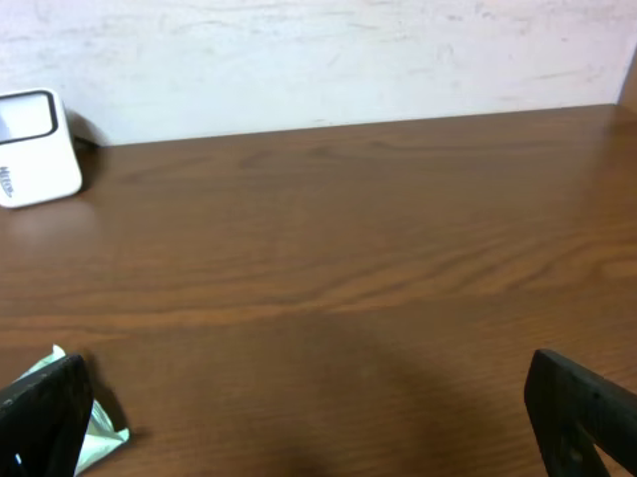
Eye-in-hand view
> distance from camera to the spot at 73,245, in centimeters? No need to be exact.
38 centimeters from the camera.
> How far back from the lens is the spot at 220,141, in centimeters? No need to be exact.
It's 56 centimeters away.
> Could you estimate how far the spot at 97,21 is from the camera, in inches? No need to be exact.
19 inches or so.
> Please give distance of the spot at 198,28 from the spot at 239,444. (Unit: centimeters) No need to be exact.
45 centimeters
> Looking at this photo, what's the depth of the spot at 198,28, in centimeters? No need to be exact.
Maybe 49 centimeters.
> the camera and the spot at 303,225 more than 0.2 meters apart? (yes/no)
Yes.
